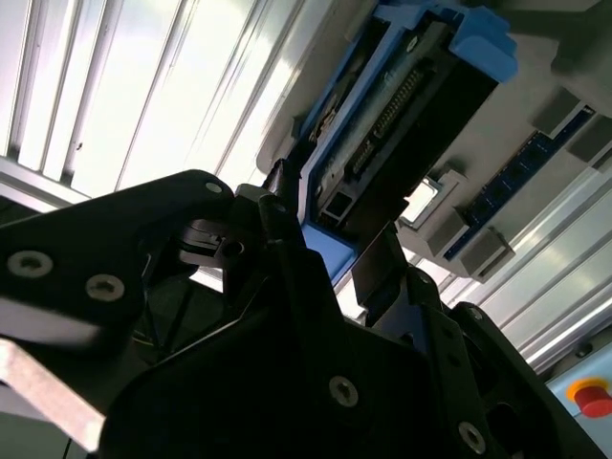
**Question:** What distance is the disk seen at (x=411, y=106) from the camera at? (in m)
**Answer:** 0.105m.

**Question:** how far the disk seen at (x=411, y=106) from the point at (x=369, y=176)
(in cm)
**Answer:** About 2.3cm, straight-line.

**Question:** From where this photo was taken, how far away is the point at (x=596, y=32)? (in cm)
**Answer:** 11.0cm from the camera.

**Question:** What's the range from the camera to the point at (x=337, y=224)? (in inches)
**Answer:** Depth: 4.8in.

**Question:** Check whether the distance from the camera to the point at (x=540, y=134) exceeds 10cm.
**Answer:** Yes.

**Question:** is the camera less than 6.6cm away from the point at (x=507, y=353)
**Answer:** No.

